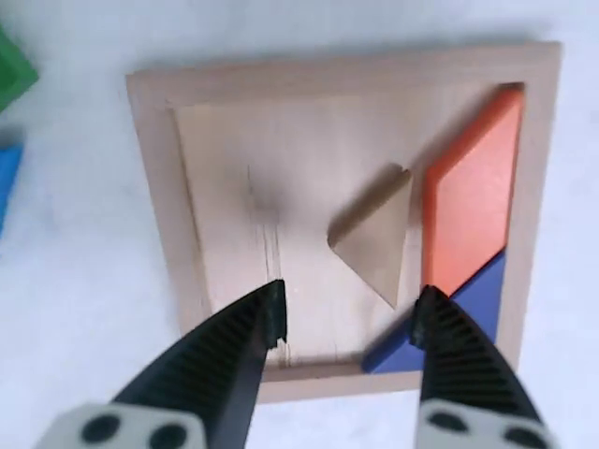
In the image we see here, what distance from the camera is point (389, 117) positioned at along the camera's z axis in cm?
13.3

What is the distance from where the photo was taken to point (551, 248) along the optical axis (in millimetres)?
156

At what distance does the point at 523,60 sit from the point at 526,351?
0.114m

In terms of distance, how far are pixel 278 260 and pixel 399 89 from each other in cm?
6.9

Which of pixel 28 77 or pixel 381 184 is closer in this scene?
pixel 28 77

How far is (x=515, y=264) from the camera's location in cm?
15.4

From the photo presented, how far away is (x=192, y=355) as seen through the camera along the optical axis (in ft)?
0.308

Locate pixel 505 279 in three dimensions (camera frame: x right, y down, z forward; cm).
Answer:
(7.3, 2.0, 15.6)

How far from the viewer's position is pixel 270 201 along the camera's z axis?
14.0cm

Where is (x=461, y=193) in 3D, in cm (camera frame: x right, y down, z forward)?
(5.1, -1.1, 14.1)

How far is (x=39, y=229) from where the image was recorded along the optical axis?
0.137 metres

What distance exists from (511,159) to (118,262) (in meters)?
0.135

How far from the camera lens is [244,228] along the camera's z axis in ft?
0.469

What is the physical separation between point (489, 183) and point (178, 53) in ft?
0.345

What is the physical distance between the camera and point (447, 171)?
13.8 centimetres

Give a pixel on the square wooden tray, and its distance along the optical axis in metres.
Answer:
(154, 187), 0.134 metres

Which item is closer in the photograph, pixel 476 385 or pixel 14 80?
pixel 476 385

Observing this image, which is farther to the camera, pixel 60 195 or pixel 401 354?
pixel 401 354
